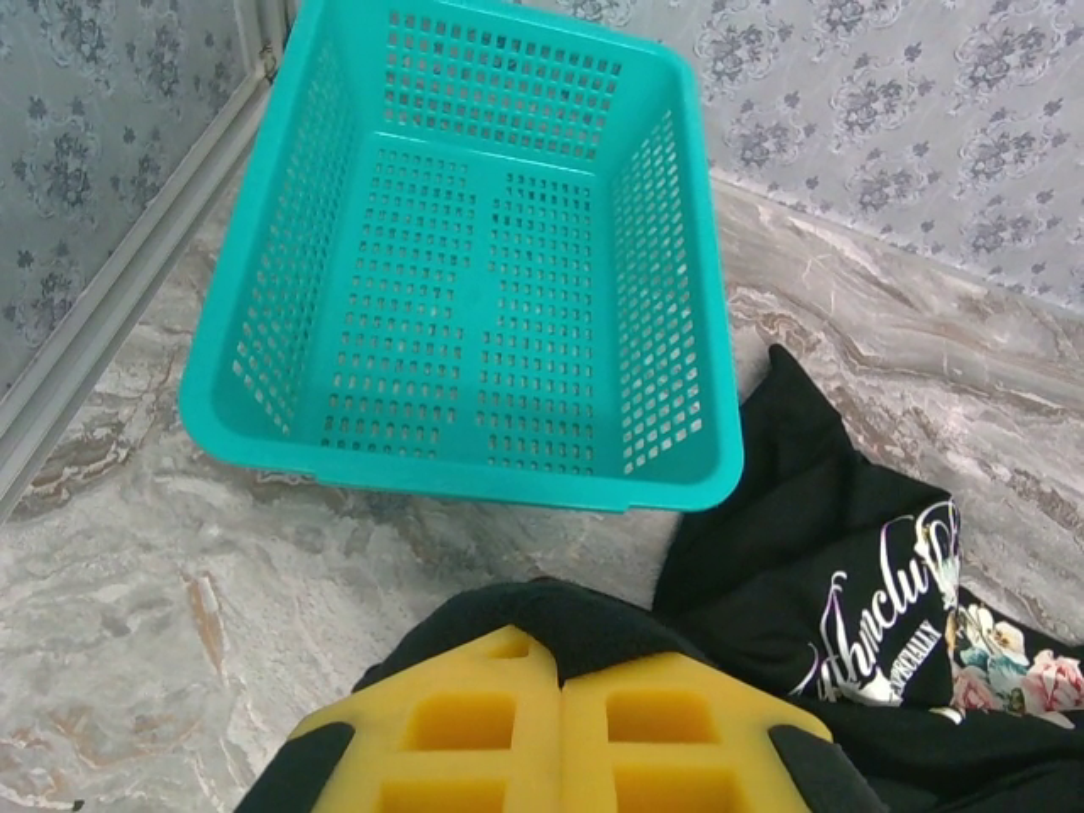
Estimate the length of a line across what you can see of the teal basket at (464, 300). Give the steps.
Physical size ≈ 26.4 cm
Opposite edges: (230, 227), (721, 271)
Size in the image = sqrt((721 - 230)^2 + (271 - 227)^2) = 493 px
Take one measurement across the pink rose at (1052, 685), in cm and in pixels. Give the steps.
Physical size ≈ 3.7 cm
Opposite edges: (1048, 650), (1055, 711)
Size in the image = sqrt((1055 - 1048)^2 + (711 - 650)^2) = 61 px
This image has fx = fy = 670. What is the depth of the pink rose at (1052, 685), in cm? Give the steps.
Distance from the camera = focal length * physical size / size in the image = 670 * 3.7 / 61 = 40.6 cm
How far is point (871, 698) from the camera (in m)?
0.35
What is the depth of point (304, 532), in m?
0.37
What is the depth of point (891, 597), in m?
0.37
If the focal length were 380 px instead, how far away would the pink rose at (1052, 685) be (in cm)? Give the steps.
Distance from the camera = focal length * physical size / size in the image = 380 * 3.7 / 61 = 23.0 cm
